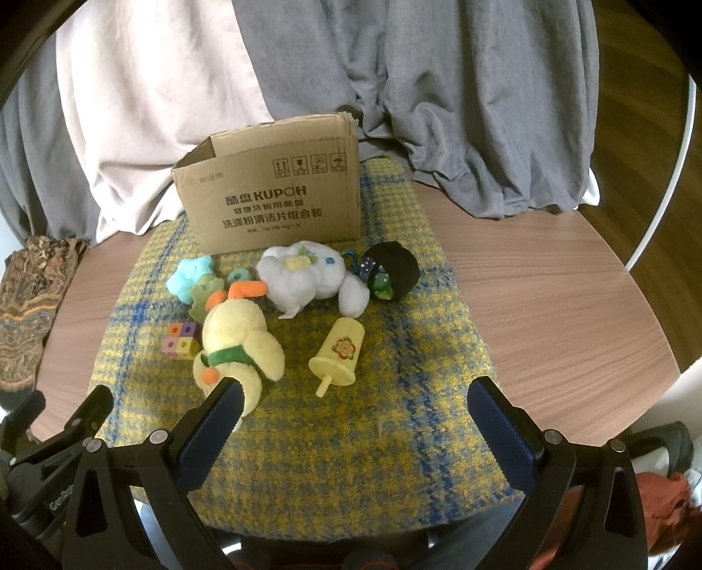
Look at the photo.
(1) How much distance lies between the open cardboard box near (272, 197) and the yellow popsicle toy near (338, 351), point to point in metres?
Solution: Approximately 0.200 metres.
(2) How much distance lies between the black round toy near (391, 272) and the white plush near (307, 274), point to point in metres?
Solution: Approximately 0.081 metres.
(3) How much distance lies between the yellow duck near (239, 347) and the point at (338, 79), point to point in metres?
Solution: Approximately 0.450 metres.
